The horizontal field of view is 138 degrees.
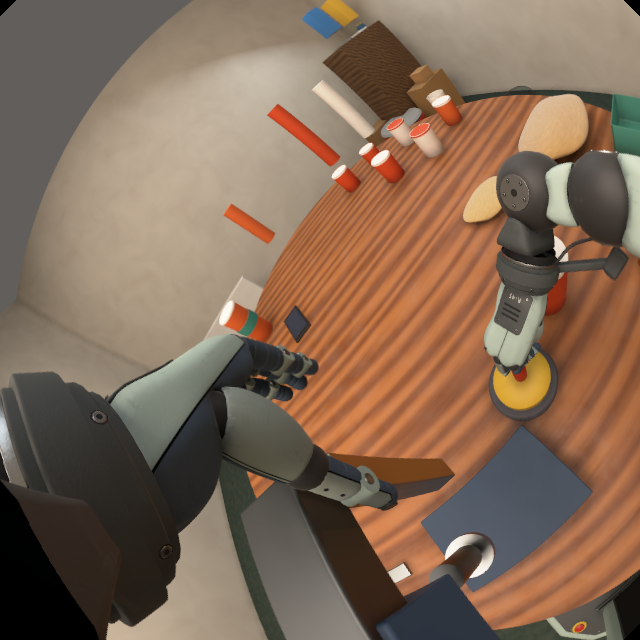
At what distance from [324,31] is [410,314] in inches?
105.34

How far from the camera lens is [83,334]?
91.16 inches

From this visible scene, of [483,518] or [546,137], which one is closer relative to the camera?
[483,518]

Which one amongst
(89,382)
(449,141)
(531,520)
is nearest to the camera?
(531,520)

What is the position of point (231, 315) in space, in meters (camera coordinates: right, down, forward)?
(-0.308, -0.016, 0.892)

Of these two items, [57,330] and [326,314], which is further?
[57,330]

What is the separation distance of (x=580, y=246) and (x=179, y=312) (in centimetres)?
322.3

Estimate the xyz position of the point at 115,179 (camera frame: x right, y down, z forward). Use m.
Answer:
(-2.042, -1.403, 1.837)

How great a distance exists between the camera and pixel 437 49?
4.910ft

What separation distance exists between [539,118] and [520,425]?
729 millimetres

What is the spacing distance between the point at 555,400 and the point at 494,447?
0.12m

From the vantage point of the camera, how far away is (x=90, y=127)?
4.688 feet

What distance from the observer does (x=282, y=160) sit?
245.6 cm

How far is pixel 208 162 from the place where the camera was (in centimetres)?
217.9

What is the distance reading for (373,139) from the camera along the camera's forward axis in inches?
90.07

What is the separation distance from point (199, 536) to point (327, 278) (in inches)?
89.49

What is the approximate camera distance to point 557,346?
0.980 feet

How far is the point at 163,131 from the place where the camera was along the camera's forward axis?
1829 mm

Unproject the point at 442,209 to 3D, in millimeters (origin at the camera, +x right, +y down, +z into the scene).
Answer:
(322, -290, 607)

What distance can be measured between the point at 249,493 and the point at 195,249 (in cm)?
240.8

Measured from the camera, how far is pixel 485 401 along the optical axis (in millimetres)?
362

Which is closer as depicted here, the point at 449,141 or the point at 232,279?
the point at 449,141

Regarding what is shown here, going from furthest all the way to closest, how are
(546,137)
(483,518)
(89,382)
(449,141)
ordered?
(89,382)
(449,141)
(546,137)
(483,518)
